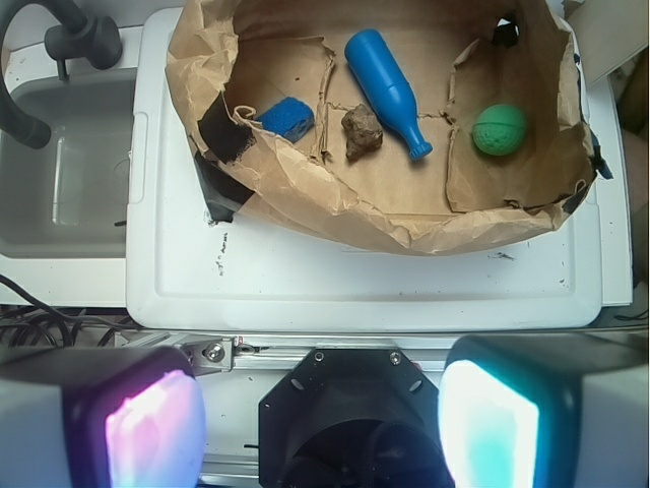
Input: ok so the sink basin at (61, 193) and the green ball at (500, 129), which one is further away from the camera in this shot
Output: the sink basin
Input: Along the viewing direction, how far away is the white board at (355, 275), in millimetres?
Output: ~276mm
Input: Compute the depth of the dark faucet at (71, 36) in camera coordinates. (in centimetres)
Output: ~27.5cm
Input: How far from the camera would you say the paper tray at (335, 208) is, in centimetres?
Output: ~16.0cm
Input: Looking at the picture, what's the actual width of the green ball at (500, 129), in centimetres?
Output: ~4.0cm
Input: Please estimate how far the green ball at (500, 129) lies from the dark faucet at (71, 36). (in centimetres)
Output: ~37.3cm
